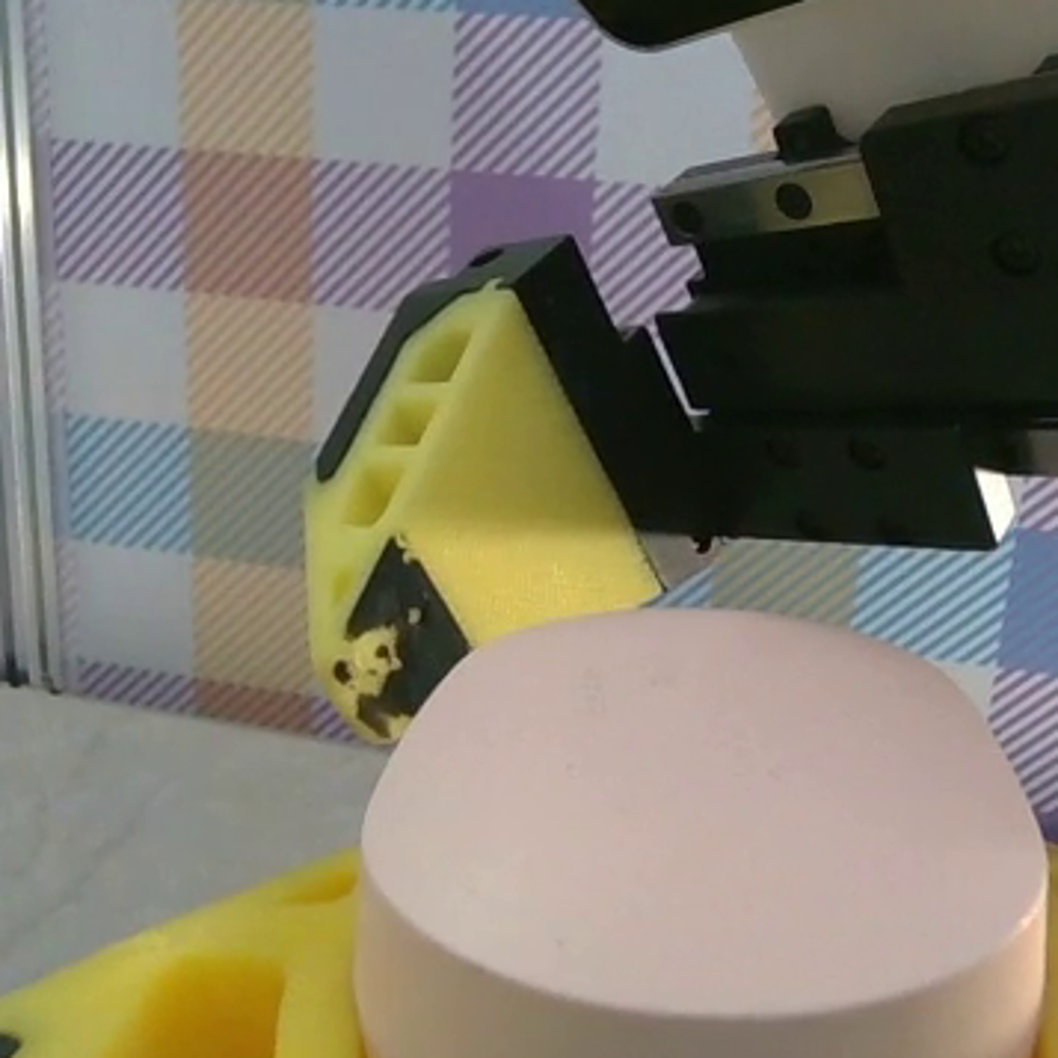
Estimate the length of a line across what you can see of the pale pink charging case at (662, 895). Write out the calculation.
Real size ≈ 3.5 cm
Edges: (360, 895), (1044, 895)
Size in pixels = 1044 - 360 = 684 px
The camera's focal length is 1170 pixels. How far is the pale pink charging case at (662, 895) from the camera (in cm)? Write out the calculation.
Depth = focal length * real size / size in pixels = 1170 * 3.5 / 684 = 6.0 cm
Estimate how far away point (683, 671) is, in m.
0.082
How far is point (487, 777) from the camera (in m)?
0.068
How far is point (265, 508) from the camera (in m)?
0.762
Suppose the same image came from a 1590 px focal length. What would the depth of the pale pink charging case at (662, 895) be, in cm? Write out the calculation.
Depth = focal length * real size / size in pixels = 1590 * 3.5 / 684 = 8.1 cm
